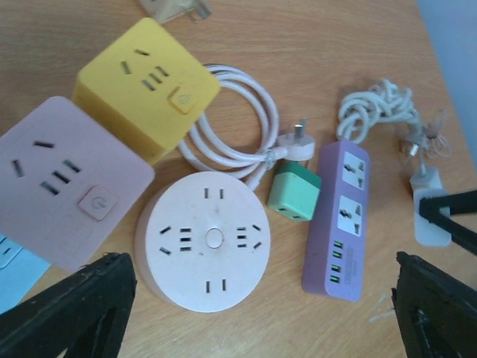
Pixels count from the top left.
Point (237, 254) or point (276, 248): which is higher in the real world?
point (237, 254)
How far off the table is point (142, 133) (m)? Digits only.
0.085
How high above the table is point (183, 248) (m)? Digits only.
0.029
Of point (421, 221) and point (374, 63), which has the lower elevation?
point (374, 63)
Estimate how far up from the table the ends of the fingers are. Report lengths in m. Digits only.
0.164
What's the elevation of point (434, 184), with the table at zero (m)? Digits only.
0.033
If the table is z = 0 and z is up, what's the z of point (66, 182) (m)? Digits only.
0.087
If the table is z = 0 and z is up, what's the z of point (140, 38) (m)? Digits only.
0.086
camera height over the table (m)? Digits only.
0.247
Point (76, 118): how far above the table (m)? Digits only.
0.087
